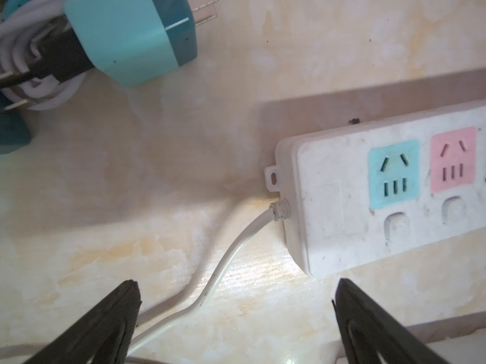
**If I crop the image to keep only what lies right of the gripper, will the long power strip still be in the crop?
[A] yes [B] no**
[A]

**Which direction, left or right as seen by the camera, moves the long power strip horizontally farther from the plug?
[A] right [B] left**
[A]

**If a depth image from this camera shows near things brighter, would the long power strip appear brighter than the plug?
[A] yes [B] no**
[B]

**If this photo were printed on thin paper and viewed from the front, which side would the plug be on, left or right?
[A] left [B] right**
[A]

